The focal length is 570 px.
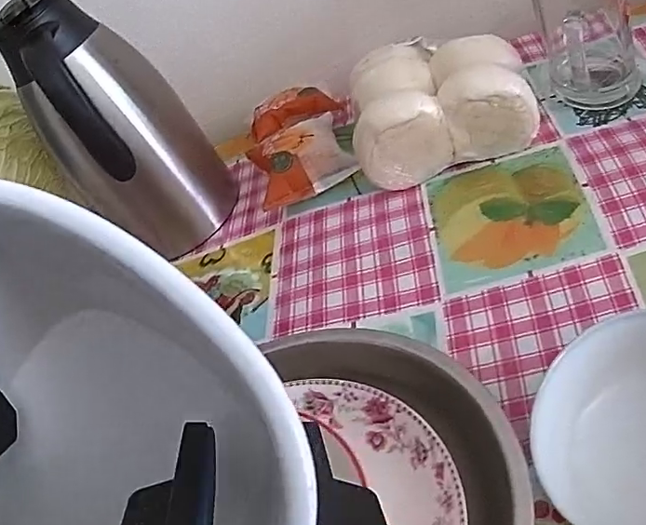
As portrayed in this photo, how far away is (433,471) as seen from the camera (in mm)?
246

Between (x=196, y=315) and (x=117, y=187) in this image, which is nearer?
(x=196, y=315)

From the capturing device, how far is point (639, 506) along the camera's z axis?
0.696 ft

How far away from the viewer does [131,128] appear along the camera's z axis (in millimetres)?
446

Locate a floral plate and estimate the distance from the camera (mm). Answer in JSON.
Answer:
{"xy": [393, 473], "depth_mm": 267}

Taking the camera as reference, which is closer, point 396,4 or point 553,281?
point 553,281

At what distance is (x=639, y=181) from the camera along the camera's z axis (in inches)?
14.06

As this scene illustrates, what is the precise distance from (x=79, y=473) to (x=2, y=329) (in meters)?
0.044

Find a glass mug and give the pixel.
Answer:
(584, 40)

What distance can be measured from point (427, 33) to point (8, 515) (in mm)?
591

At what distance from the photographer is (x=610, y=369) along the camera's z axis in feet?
0.829

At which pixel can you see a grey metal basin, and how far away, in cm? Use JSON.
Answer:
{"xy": [477, 426], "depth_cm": 24.3}

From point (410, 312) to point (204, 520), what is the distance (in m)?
0.303

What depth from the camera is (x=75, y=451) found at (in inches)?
5.42

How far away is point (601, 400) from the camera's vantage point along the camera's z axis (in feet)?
0.828

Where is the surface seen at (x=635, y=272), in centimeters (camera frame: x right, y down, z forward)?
(19.8, 0.4, 32.2)

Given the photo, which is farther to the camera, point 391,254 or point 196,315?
point 391,254

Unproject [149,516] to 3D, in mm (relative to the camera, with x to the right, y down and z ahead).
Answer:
(-28, 42, 84)

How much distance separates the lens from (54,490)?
134mm

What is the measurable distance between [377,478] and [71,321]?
0.621ft
